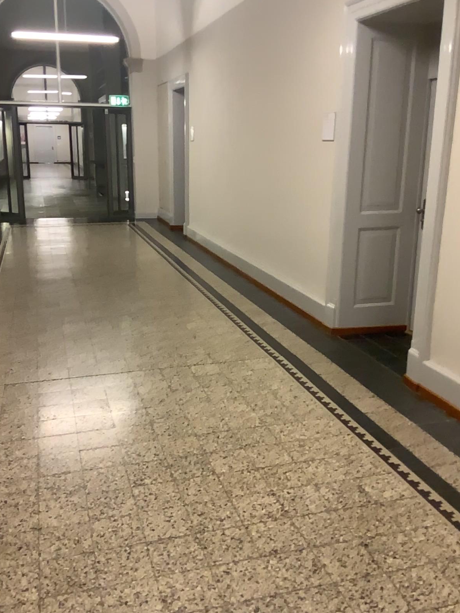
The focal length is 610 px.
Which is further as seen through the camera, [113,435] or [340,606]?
[113,435]

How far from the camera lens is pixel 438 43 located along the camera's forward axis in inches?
143

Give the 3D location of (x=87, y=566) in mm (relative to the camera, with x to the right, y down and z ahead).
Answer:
(-518, 944, 2258)

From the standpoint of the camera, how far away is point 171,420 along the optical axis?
11.2 ft

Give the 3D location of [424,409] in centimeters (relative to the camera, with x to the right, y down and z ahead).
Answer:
(112, 59, 359)

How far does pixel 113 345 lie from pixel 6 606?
262 centimetres

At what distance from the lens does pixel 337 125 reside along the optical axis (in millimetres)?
4618

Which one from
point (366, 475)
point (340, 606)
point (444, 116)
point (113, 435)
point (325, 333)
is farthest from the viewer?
point (325, 333)

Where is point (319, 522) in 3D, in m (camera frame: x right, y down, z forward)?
(0.37, 0.88, 2.54)

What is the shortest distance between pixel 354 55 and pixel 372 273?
5.42 ft

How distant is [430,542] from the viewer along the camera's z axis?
243 cm

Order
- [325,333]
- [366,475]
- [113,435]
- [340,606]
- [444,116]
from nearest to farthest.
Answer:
1. [340,606]
2. [366,475]
3. [113,435]
4. [444,116]
5. [325,333]

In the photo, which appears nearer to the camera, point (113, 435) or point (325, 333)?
point (113, 435)

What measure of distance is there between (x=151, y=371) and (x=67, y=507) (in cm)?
157

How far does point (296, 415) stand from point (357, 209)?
6.33 feet

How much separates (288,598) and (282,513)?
19.2 inches

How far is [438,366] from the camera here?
145 inches

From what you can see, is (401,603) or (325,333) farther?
(325,333)

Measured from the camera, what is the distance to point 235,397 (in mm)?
3740

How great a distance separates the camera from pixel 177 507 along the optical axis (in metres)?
2.62

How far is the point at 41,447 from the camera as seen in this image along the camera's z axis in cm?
310

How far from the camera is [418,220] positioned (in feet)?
16.2

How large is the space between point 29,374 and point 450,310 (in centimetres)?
266
